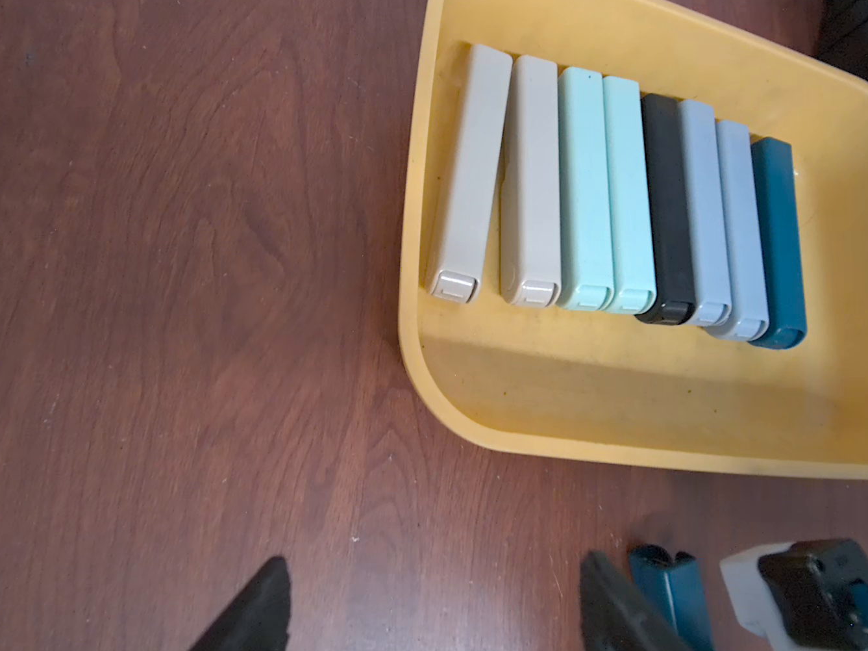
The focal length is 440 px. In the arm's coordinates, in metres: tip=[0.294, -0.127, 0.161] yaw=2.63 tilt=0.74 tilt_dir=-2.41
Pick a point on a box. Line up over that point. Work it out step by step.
Box: pixel (776, 242)
Spot straight below the gripper: (366, 476)
Error right in the image ≈ 0.261 m
Error up in the image ≈ 0.133 m
Image right, in the arm's axes = (cos(yaw), sin(yaw)) = (cos(2.63), sin(2.63)) = (-0.872, 0.490)
Image up, in the arm's axes = (-sin(yaw), cos(yaw)) = (-0.490, -0.872)
Move = error right · image right + error up · image up = 0.261 · (-0.872, 0.490) + 0.133 · (-0.490, -0.872) = (-0.293, 0.012) m
New position = tip + move = (0.294, -0.127) + (-0.293, 0.012) = (0.001, -0.115) m
Distance to move = √((-0.293)² + 0.012²) = 0.293 m
Lined up before moving (within 0.02 m)? 0.293 ≥ 0.02, so no
